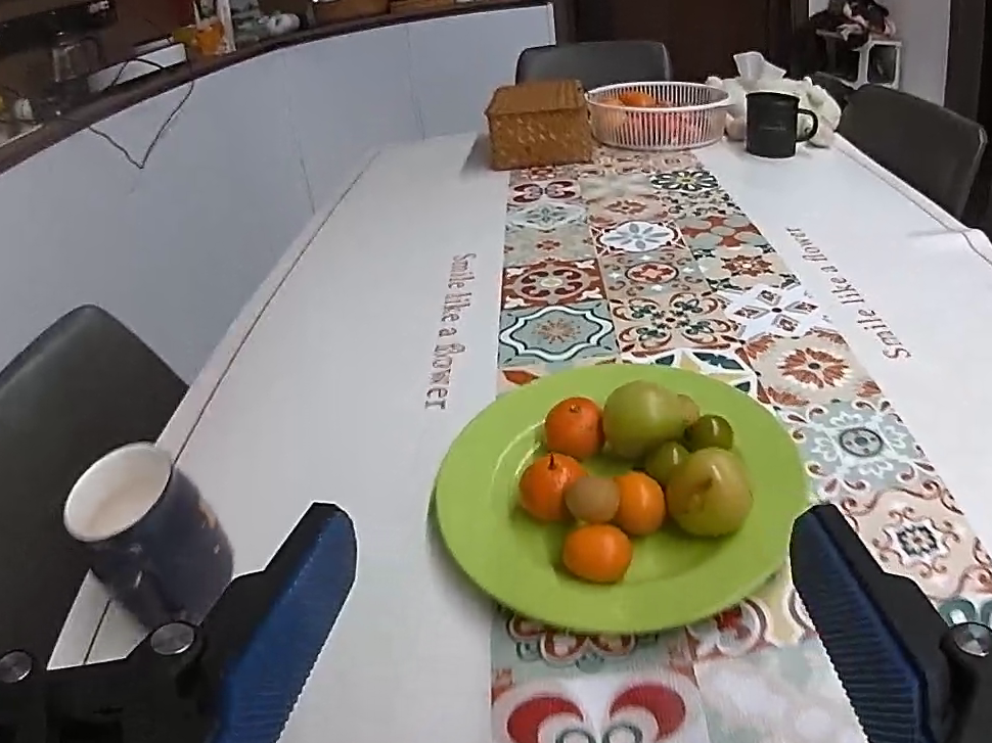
object width the green plate: 22 cm.
the dark blue mug @ (162, 554) depth: 27 cm.
the green plate depth (from camera): 31 cm.
